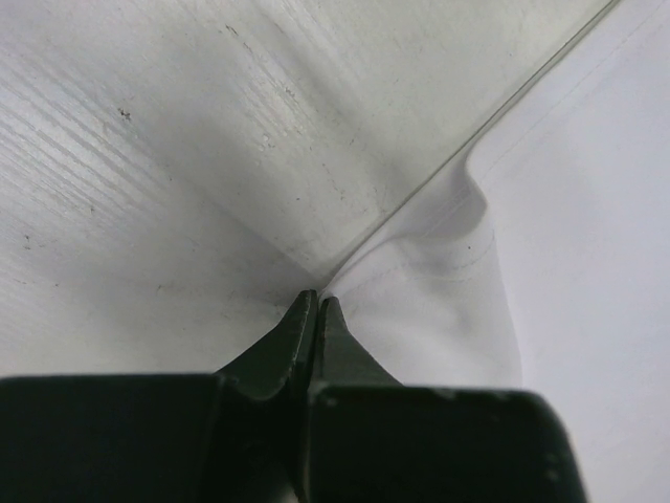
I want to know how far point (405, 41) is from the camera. Roughly 12.3 centimeters
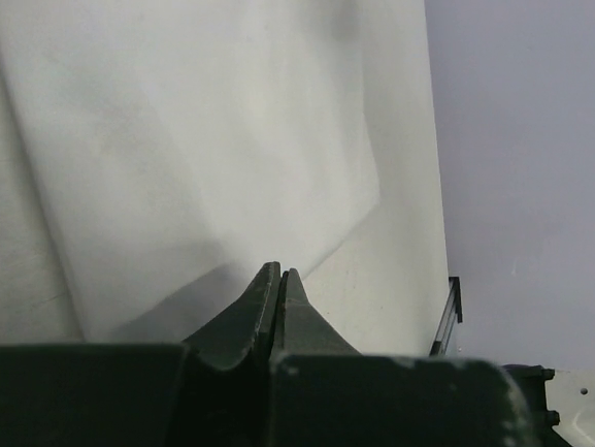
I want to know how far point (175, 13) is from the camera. Roughly 13.5 centimeters
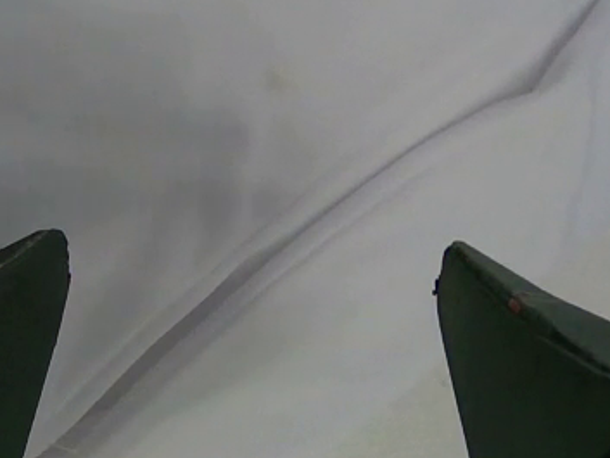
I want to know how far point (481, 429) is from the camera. Roughly 12.1 centimeters
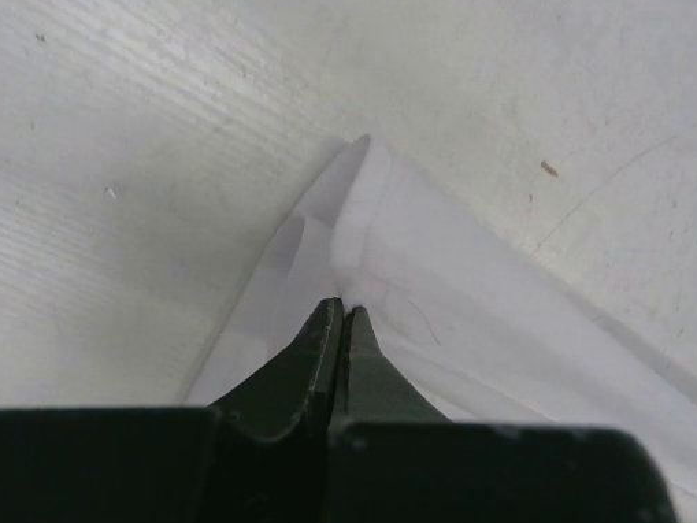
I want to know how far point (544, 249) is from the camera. Roughly 27.0 centimeters
